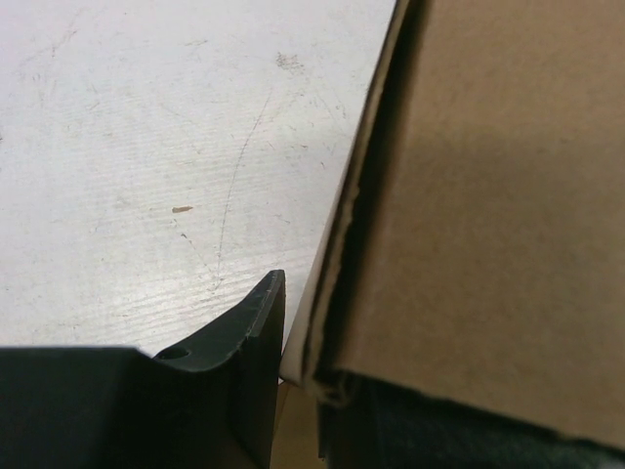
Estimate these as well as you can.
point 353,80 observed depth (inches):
10.9
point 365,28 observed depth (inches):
11.3
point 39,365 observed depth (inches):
1.3
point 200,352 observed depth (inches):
2.9
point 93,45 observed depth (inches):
10.3
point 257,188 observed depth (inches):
9.9
